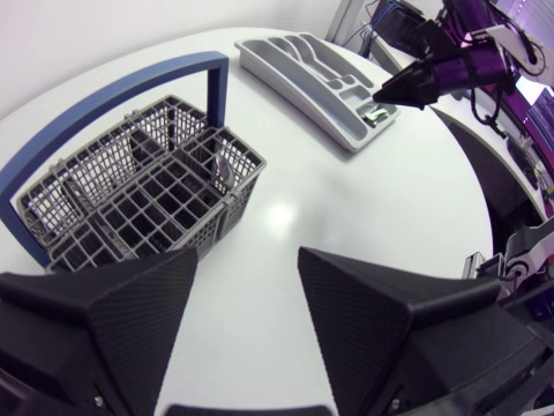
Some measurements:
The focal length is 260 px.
Does the surface at x=269, y=386 fall at a range of less than 0.4 meters from the camera? Answer yes or no.
yes
In this photo, does the basket near x=155, y=202 lie less than 0.14 meters from the point the shot was taken from? Answer yes or no.
no
So how far is the basket near x=155, y=202 from the surface at x=158, y=372 in meters?
Roughly 0.160 meters in a straight line.
What's the depth of the surface at x=158, y=372 in this frame in meters?
The surface at x=158, y=372 sits about 0.063 meters away.
Depth of the surface at x=366, y=232 from the viewer in meters?
The surface at x=366, y=232 sits about 0.405 meters away.
distance from the surface at x=330, y=69 to the surface at x=269, y=386 in meters?
I'd say 0.689 meters.
Compute the depth of the surface at x=330, y=69 in camera coordinates. (Unit: meters)
It's about 0.614 meters away.
The surface at x=54, y=75 further away than the surface at x=461, y=175? Answer yes or no.
no
